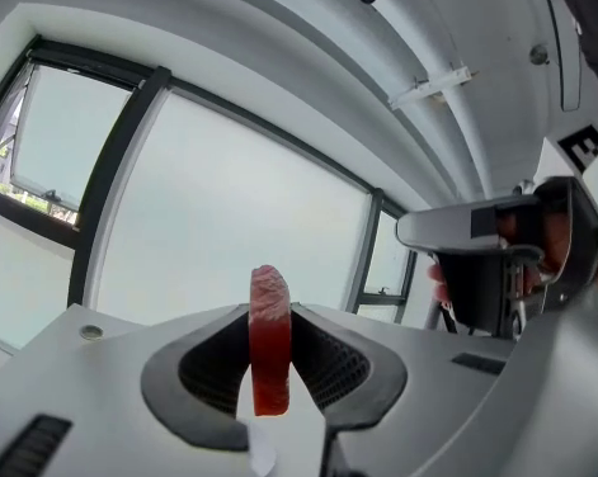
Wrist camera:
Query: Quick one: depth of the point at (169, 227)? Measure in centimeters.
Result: 75.6 cm.
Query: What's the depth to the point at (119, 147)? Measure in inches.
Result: 20.3 in.
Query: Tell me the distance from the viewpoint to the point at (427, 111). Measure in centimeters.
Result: 78.9 cm.
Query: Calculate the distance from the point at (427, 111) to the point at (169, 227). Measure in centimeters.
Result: 141.2 cm.
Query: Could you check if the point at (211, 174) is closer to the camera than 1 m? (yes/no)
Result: Yes.
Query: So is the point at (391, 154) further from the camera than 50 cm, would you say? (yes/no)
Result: Yes.
